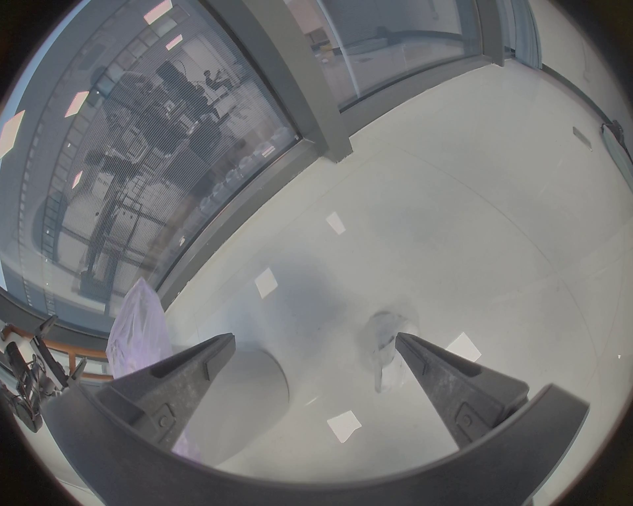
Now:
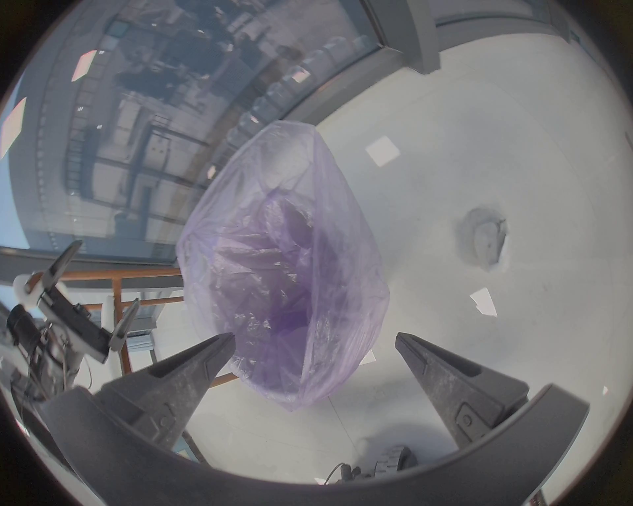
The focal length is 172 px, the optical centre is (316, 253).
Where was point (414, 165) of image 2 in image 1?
[317, 270]
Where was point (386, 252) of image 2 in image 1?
[293, 362]
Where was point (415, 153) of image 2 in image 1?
[318, 255]
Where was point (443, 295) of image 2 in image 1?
[352, 405]
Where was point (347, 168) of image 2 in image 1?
[261, 274]
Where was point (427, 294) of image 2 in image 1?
[335, 404]
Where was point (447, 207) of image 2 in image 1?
[348, 314]
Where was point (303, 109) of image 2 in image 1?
[228, 211]
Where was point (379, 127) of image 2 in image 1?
[290, 229]
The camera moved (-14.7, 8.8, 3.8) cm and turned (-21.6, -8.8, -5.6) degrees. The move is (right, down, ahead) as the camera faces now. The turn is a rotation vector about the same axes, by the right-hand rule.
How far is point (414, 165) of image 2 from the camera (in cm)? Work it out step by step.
Match in image 1: (317, 270)
Lens distortion: too large to triangulate
Estimated depth ≈ 30.9 cm
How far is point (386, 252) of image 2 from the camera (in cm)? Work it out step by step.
Match in image 1: (293, 362)
Lens distortion: too large to triangulate
Estimated depth ≈ 32.7 cm
